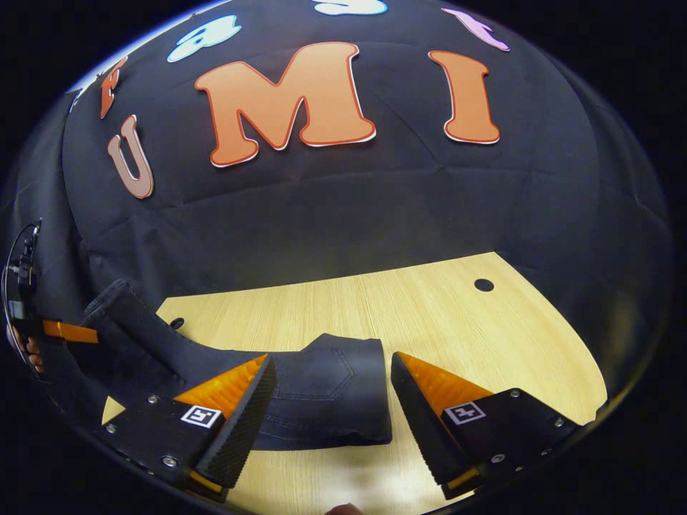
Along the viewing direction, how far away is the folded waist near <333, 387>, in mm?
278
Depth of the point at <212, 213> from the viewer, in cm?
49.2
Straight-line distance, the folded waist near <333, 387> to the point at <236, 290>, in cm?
50.4
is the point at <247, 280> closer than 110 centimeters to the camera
yes
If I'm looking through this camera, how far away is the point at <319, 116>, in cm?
36.2
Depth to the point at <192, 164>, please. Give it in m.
0.405
